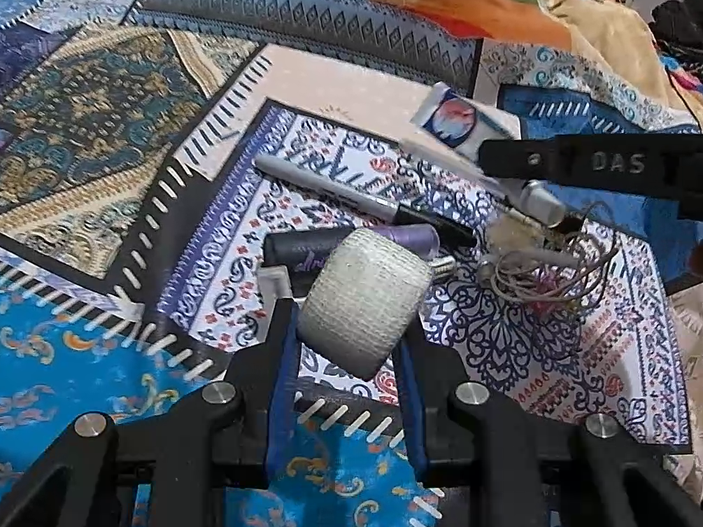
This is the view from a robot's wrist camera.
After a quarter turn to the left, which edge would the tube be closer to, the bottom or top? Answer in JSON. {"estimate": "top"}
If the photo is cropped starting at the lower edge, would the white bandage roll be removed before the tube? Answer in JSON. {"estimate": "yes"}
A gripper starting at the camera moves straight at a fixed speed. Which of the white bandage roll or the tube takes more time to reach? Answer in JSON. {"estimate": "the tube"}
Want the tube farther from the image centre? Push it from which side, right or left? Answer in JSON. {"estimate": "left"}
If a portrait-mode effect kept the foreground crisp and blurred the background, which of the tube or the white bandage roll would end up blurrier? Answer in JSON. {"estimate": "the tube"}
